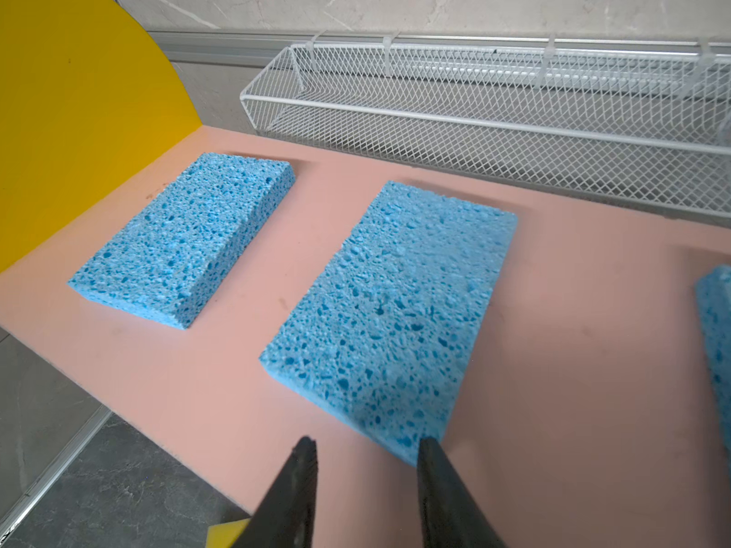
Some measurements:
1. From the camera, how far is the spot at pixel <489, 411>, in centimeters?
11.8 centimeters
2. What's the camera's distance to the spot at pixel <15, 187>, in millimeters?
193 millimeters
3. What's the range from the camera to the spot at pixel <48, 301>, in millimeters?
180 millimeters
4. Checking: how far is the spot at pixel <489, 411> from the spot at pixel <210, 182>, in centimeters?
20.7 centimeters
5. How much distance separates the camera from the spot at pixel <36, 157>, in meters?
0.198 meters
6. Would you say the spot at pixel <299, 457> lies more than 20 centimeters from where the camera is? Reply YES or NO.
NO
